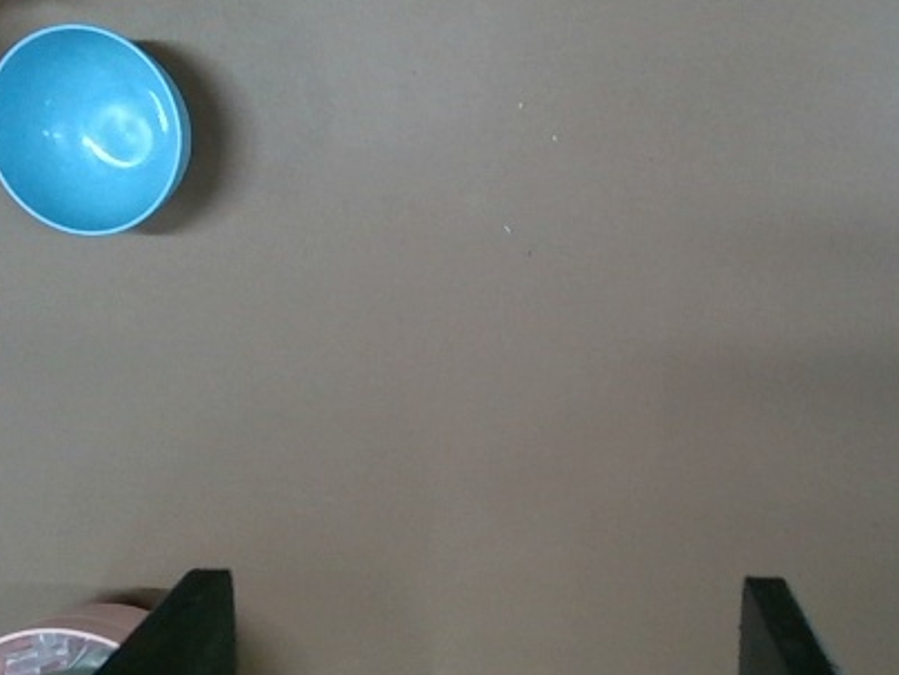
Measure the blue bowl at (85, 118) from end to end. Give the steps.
Physical size: about 13.4 cm
Edge pixels: (14, 199), (153, 61)
Size in the image = sqrt((153 - 14)^2 + (199 - 61)^2) = 196 px
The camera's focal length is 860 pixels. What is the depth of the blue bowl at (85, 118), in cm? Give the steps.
Depth = focal length * physical size / size in the image = 860 * 13.4 / 196 = 58.8 cm
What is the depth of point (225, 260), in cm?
62.0
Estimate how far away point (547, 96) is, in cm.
58.8
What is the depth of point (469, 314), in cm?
61.7
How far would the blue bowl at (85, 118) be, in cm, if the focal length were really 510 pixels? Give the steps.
Depth = focal length * physical size / size in the image = 510 * 13.4 / 196 = 34.9 cm
